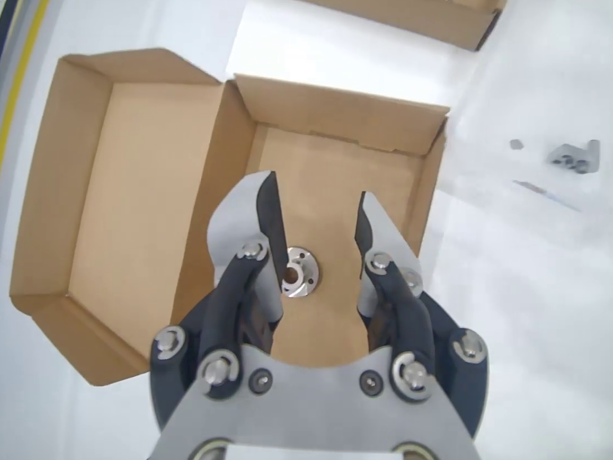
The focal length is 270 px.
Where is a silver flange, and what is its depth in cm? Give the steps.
Pixel: (300, 278)
Opposite edges: (298, 297), (306, 249)
Size in pixels = sqrt((306 - 298)^2 + (297 - 249)^2) = 49 px
Actual size ≈ 5.4 cm
Distance from the camera = focal length * actual size / size in pixels = 270 * 5.4 / 49 = 29.8 cm
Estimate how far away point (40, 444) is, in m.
1.07
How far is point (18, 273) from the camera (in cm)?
29.0
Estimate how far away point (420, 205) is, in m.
0.25
